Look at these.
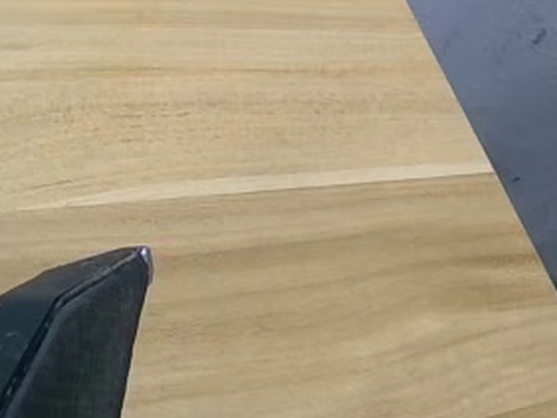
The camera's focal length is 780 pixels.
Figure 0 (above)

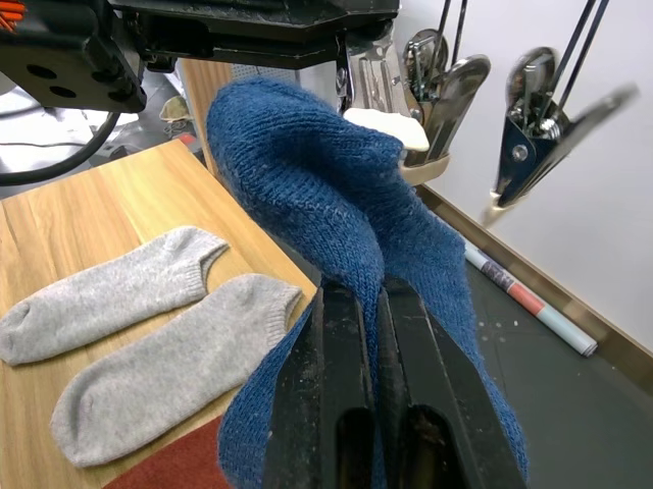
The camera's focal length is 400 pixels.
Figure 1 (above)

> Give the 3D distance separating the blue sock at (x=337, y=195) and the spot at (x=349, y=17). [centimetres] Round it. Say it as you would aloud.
Six centimetres
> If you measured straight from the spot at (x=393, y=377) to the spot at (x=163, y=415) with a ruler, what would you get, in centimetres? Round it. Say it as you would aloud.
Twenty-six centimetres
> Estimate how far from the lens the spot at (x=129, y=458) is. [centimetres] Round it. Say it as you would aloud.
Twenty-six centimetres
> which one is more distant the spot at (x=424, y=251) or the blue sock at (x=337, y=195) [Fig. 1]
The spot at (x=424, y=251)
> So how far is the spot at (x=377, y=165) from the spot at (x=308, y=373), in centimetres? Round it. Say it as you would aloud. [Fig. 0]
Seven centimetres
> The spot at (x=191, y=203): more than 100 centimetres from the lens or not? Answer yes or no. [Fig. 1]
No
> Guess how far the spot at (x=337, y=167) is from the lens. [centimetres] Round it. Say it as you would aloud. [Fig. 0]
Twenty-two centimetres
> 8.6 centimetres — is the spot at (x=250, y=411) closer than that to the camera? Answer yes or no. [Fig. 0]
No
